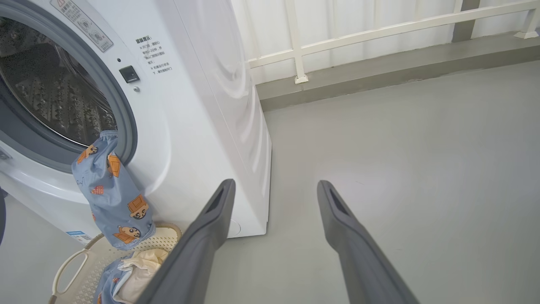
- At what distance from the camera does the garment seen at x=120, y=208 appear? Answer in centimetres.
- approximately 39.4 centimetres
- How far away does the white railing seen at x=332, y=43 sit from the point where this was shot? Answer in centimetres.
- approximately 101.3 centimetres
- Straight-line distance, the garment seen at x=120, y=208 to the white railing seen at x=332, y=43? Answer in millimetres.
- approximately 1068 millimetres
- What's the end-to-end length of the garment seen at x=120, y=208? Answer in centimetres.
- approximately 23.3 centimetres
